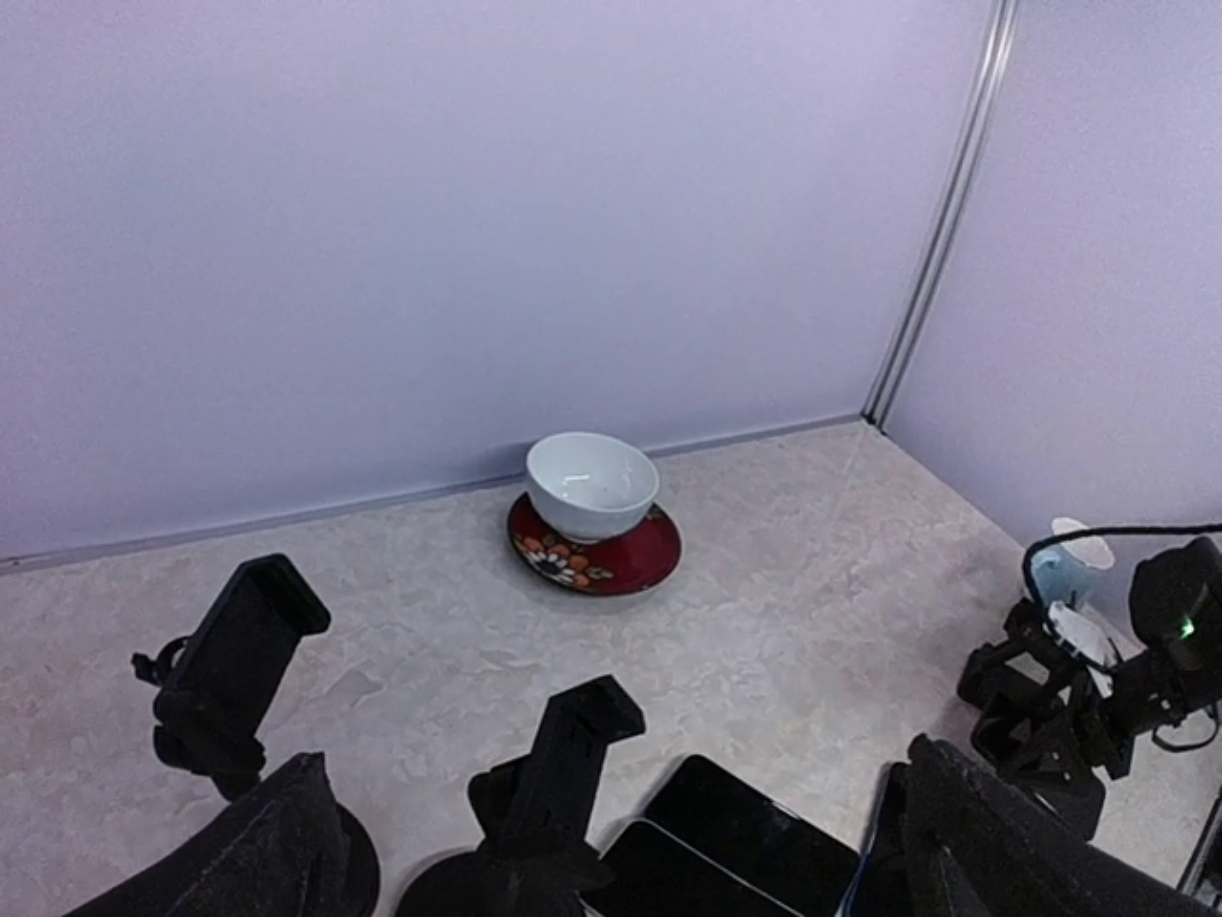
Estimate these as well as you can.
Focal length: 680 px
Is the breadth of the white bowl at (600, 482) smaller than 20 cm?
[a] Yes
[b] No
[a] Yes
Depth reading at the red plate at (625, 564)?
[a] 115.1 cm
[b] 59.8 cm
[b] 59.8 cm
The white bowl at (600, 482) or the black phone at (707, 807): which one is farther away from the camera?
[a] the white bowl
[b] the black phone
[a] the white bowl
